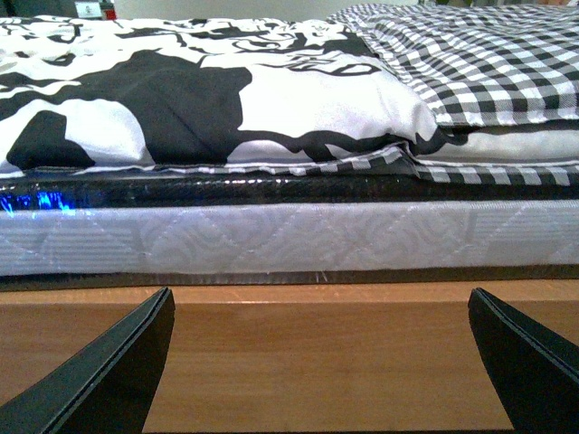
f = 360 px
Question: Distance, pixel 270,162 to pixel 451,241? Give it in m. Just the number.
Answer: 0.144

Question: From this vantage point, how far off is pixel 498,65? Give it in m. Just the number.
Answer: 0.283

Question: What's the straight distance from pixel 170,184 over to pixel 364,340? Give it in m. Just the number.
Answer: 0.179

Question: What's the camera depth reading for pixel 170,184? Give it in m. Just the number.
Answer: 0.231

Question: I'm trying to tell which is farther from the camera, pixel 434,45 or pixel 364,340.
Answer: pixel 434,45

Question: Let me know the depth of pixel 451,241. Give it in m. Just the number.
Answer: 0.261

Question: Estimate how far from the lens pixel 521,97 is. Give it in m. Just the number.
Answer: 0.245

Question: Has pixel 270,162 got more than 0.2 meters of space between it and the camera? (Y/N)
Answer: Y

